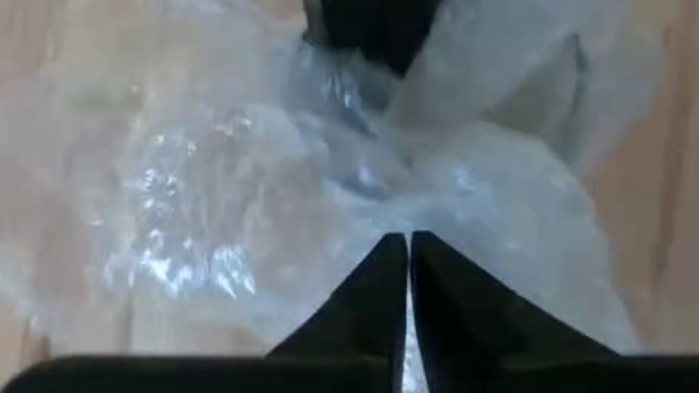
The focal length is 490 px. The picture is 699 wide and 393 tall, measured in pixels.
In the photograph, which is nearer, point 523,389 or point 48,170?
point 523,389

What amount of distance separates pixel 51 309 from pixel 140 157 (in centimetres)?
7.9

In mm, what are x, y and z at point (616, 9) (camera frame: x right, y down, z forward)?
(144, -100, 252)

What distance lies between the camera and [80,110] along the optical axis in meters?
0.222

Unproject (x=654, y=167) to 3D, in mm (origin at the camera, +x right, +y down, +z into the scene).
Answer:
(170, -16, 265)

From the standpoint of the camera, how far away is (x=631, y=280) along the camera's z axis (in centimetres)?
26.4

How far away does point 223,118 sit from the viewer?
217 mm

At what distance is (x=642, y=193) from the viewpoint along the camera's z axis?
264 millimetres

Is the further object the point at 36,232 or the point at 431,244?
the point at 36,232

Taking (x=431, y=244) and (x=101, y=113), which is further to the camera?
(x=101, y=113)

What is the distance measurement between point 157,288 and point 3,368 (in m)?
0.074

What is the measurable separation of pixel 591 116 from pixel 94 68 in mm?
245

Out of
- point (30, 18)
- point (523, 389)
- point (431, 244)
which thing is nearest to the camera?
point (523, 389)

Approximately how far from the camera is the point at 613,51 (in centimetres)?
25.3

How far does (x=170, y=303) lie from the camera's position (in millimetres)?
229

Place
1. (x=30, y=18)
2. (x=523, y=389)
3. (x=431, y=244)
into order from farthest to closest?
(x=30, y=18) > (x=431, y=244) > (x=523, y=389)

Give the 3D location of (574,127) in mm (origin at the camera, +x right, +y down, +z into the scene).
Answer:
(116, -36, 246)

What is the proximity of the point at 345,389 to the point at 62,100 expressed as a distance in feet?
0.764

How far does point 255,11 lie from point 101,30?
0.069 metres

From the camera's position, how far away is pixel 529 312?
6.9 cm

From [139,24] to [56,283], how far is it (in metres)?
0.123

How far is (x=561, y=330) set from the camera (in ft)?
0.209

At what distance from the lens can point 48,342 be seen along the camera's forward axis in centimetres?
22.5
